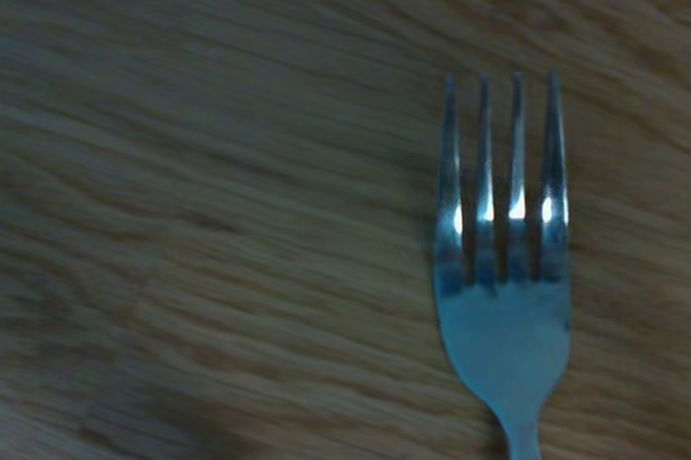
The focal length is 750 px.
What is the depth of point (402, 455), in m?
0.153
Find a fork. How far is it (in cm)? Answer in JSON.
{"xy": [503, 303], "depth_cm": 15.5}
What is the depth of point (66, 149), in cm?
15.9
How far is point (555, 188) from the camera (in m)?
0.159
